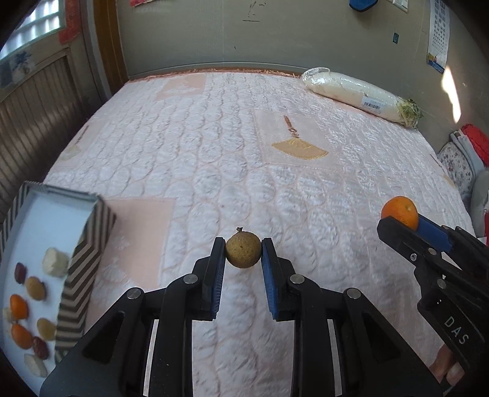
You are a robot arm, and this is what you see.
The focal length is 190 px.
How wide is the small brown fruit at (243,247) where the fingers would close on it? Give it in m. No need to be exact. 0.02 metres
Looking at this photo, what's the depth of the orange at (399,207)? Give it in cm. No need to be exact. 10 centimetres
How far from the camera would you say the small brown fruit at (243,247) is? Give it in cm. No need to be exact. 11 centimetres
